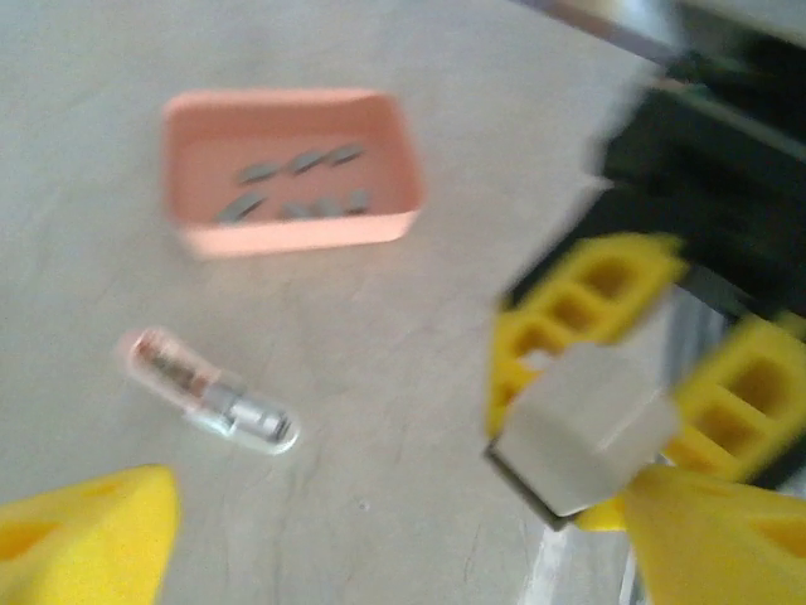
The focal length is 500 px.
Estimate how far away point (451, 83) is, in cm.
50.1
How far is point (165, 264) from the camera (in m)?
0.351
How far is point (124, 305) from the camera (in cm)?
33.0
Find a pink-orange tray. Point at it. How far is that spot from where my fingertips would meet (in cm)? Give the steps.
Where the fingertips would meet: at (400, 491), depth ≈ 9.3 cm
Pink-orange tray: at (219, 131), depth ≈ 40.3 cm
Ahead = object depth − fingertip depth = 40.3 − 9.3 = 31.0 cm
Right of the fingertips ≈ -14.5 cm
Down from the fingertips ≈ -17.6 cm
Straight-line distance = √(ahead² + right² + down²) = √(31.0² + (-14.5)² + (-17.6)²) = 38.5 cm
